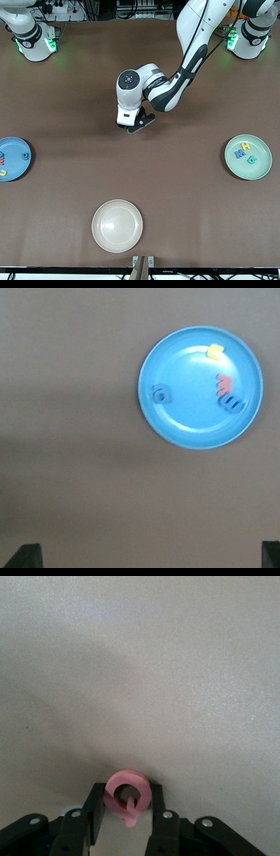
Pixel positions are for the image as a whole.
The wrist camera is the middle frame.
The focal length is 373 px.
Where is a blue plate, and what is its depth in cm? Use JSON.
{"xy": [185, 426], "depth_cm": 62.1}
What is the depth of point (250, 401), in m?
0.601
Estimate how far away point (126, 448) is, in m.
0.636
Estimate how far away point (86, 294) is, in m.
0.597
